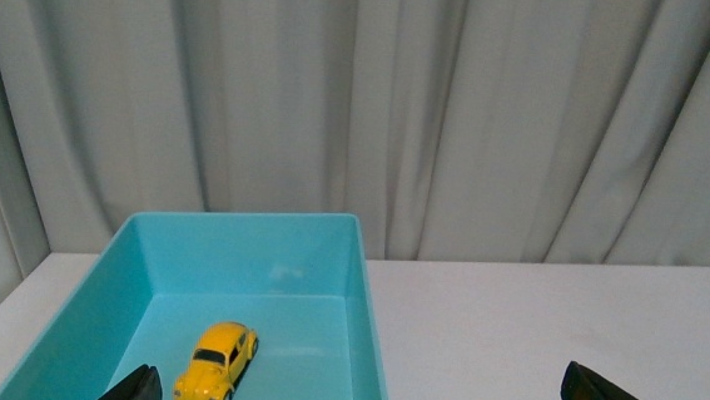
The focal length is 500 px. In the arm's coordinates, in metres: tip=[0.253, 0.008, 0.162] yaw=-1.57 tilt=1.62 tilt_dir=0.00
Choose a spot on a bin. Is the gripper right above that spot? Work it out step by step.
Bin: pixel (375, 371)
Going straight down, the gripper lands: below the picture
Error right in the picture ≈ 0.038 m
Error up in the picture ≈ 0.172 m
Picture right, in the arm's axes = (cos(yaw), sin(yaw)) = (cos(-1.57), sin(-1.57)) = (0.001, -1.000)
Picture up, in the arm's axes = (-sin(yaw), cos(yaw)) = (1.000, 0.001)
Move = error right × picture right + error up × picture up = 0.038 × (0.001, -1.000) + 0.172 × (1.000, 0.001) = (0.172, -0.038) m
Target = tip + move = (0.253, 0.008) + (0.172, -0.038) = (0.425, -0.030) m
Distance to move = √(0.172² + (-0.038)²) = 0.176 m
Lined up (within 0.02 m)? 0.176 ≥ 0.02, so no
